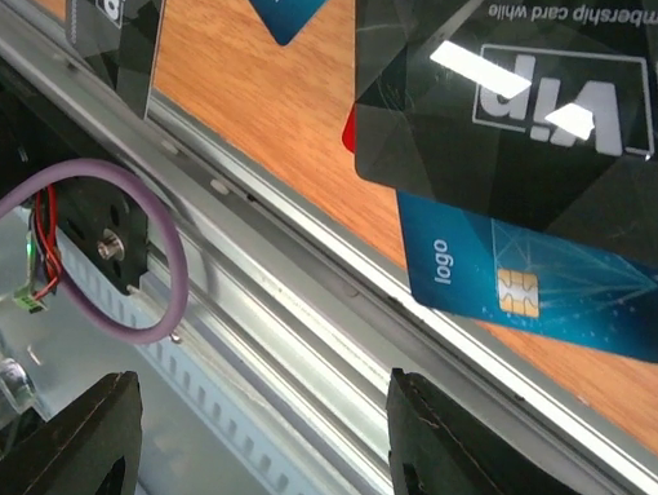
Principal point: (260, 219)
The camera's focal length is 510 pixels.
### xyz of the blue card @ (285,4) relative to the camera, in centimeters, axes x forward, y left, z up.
(12.2, -0.6, 5.2)

